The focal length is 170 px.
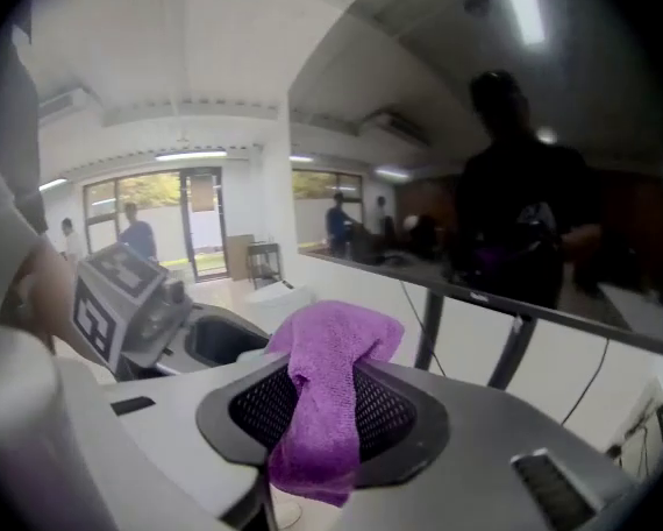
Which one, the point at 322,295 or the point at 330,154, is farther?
the point at 322,295

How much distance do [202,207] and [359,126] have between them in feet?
12.69

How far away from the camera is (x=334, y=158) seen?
39.7 centimetres

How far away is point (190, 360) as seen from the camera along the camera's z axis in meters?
0.11

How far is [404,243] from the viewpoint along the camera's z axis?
0.28 metres

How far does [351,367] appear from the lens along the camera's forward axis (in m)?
0.09

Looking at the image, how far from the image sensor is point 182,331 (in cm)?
12.7

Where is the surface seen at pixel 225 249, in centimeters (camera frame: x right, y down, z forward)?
(-225.6, -32.9, 337.5)

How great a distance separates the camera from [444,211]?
0.21 meters

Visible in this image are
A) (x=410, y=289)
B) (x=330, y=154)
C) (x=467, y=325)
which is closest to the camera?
(x=330, y=154)

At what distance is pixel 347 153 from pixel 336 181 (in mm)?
73

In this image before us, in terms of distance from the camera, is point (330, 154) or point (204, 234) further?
point (204, 234)

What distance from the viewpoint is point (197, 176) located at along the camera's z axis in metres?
2.76

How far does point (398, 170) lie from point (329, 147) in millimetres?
233

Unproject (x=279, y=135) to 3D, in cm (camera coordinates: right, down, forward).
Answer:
(-73.5, -186.9, 212.7)

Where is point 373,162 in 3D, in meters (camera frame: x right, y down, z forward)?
(0.082, -0.196, 0.302)

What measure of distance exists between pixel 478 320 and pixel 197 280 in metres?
4.34

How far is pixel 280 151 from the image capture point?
2.15 meters

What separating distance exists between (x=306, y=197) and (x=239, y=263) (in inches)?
129.55

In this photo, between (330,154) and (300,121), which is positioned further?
(300,121)

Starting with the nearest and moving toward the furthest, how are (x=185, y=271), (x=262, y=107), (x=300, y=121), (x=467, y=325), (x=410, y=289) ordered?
(x=300, y=121) → (x=467, y=325) → (x=410, y=289) → (x=262, y=107) → (x=185, y=271)

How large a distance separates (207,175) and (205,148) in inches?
21.29

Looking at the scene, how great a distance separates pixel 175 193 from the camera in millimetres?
2633
